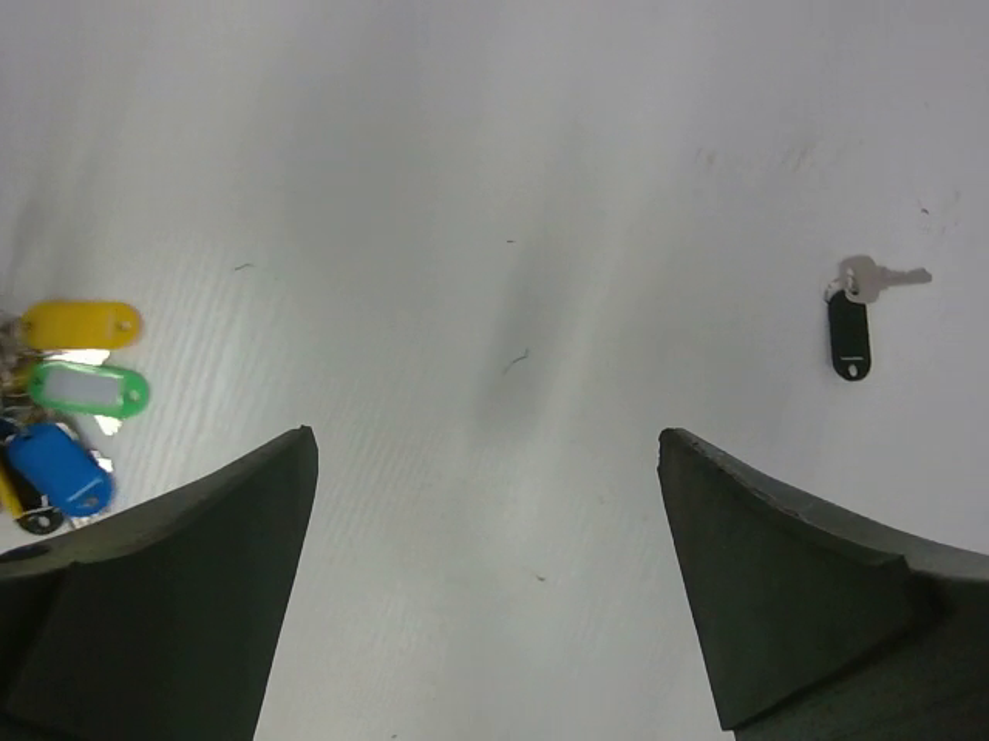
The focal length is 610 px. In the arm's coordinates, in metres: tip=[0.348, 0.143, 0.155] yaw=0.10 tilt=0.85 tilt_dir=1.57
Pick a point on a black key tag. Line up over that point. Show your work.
Black key tag: pixel (846, 317)
Where the gripper would land: (452, 393)
Gap right in the image: about 0.205 m
Gap up in the image: about 0.039 m
Image right, in the arm's axes = (cos(yaw), sin(yaw)) = (cos(0.10), sin(0.10)) = (0.995, 0.100)
Image up, in the arm's axes = (-sin(yaw), cos(yaw)) = (-0.100, 0.995)
Move = gap right * image right + gap up * image up = 0.205 * (0.995, 0.100) + 0.039 * (-0.100, 0.995) = (0.200, 0.059) m
Goal = tip + move = (0.348, 0.143) + (0.200, 0.059) = (0.548, 0.202) m
Length of the move = sqrt(0.200^2 + 0.059^2) = 0.209 m
Lined up to begin with (within 0.02 m)? 0.209 >= 0.02, so no
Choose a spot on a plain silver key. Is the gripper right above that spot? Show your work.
Plain silver key: pixel (867, 278)
Where the gripper would land: (452, 393)
Gap right in the image: about 0.218 m
Gap up in the image: about 0.059 m
Image right, in the arm's axes = (cos(yaw), sin(yaw)) = (cos(0.10), sin(0.10)) = (0.995, 0.100)
Image up, in the arm's axes = (-sin(yaw), cos(yaw)) = (-0.100, 0.995)
Move = gap right * image right + gap up * image up = 0.218 * (0.995, 0.100) + 0.059 * (-0.100, 0.995) = (0.211, 0.081) m
Goal = tip + move = (0.348, 0.143) + (0.211, 0.081) = (0.559, 0.224) m
Length of the move = sqrt(0.211^2 + 0.081^2) = 0.226 m
Lined up (within 0.02 m)? 0.226 >= 0.02, so no
